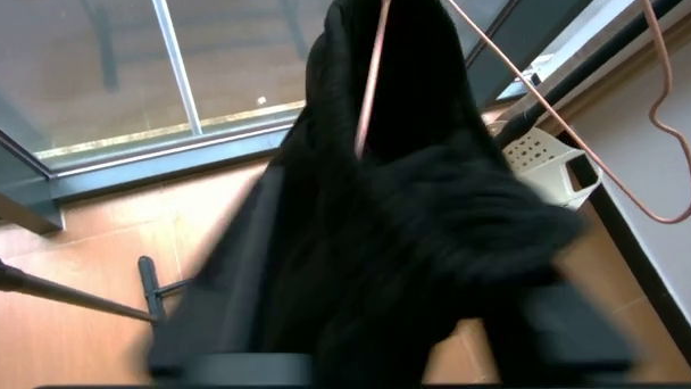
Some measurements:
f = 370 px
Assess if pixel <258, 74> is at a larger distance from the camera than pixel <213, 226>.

no

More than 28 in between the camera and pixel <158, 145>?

yes

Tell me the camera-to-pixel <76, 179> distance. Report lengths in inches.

39.7

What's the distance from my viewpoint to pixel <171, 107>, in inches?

36.2

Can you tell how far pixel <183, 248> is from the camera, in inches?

42.5

